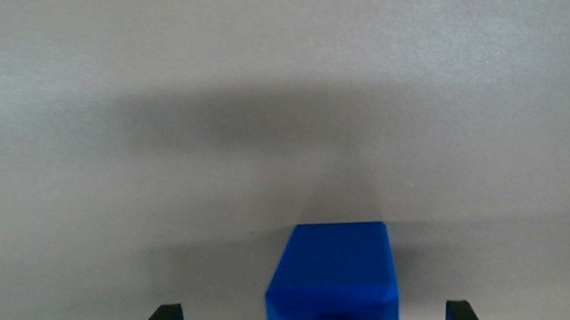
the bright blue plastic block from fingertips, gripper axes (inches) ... 0.2 to the right, then 0.2 up, then 0.1 back
